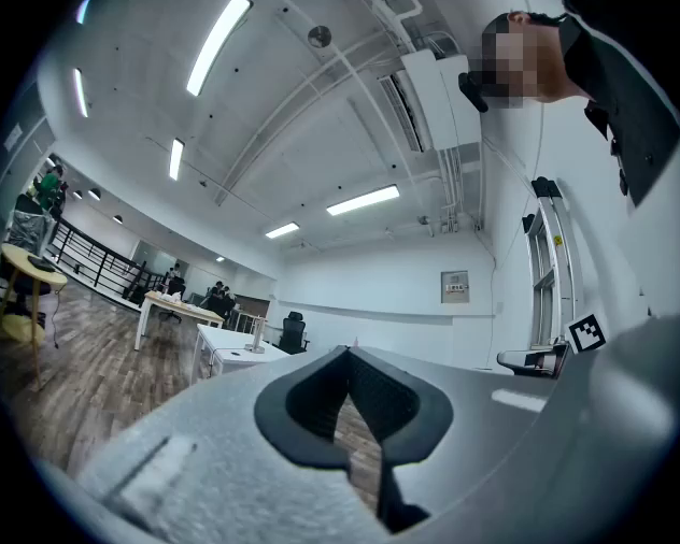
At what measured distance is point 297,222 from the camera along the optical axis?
4.038 metres

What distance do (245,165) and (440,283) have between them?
4.095m

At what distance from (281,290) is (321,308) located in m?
1.942

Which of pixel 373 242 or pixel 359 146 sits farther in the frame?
pixel 373 242

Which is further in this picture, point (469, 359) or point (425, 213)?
point (425, 213)

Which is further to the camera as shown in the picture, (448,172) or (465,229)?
(465,229)

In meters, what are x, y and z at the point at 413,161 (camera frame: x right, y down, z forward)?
(1.059, -1.593, 1.931)

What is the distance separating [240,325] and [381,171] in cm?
642.9

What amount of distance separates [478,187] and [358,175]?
1.925 m

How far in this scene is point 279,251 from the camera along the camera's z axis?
17.910 feet

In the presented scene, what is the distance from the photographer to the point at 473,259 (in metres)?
2.251

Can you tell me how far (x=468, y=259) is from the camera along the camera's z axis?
2.313 m

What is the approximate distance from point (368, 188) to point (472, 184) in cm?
169.9

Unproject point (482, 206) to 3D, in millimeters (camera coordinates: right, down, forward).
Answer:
(2303, -1041, 1984)

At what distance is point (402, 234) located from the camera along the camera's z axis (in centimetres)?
320.0

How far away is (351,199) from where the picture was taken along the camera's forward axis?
2236mm

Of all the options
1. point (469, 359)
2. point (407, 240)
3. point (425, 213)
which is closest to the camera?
point (469, 359)

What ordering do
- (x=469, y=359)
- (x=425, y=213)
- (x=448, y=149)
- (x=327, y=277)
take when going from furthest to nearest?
1. (x=327, y=277)
2. (x=425, y=213)
3. (x=469, y=359)
4. (x=448, y=149)

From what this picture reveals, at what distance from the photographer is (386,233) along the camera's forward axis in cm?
300.3

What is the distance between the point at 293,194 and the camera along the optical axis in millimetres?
3176

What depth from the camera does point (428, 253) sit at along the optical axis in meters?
2.799

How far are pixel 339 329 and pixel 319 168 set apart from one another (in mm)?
3241

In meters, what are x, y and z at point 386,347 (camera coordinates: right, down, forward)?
(0.843, 1.388, 2.741)
